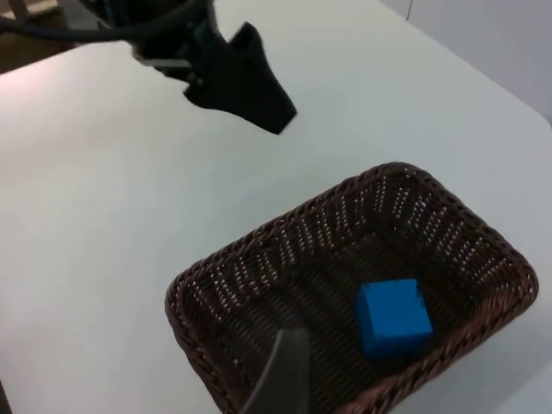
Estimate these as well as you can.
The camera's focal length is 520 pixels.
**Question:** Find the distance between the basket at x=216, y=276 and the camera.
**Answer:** I'd estimate 47.8 centimeters.

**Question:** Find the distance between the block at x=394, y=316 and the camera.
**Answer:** I'd estimate 44.3 centimeters.

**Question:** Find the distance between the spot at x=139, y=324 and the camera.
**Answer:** I'd estimate 50.6 centimeters.

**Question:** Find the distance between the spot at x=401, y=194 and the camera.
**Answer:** I'd estimate 54.9 centimeters.

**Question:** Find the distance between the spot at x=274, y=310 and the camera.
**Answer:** I'd estimate 50.7 centimeters.

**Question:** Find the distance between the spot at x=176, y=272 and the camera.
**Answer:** I'd estimate 54.1 centimeters.

